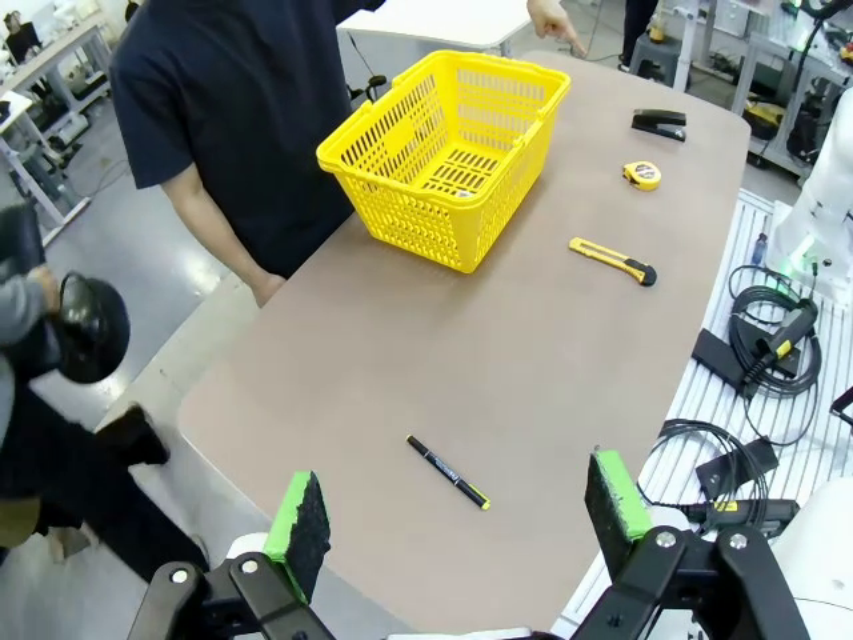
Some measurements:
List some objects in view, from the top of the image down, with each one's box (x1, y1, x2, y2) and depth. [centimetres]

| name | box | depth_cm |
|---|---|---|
| white table | [3, 13, 109, 132] | 281.1 |
| yellow plastic basket | [317, 52, 570, 273] | 85.2 |
| black stapler | [632, 109, 686, 141] | 84.0 |
| yellow tape measure | [622, 161, 661, 191] | 77.4 |
| white table | [553, 191, 853, 640] | 65.7 |
| yellow utility knife | [569, 237, 657, 287] | 67.4 |
| black marker pen | [407, 435, 490, 511] | 54.8 |

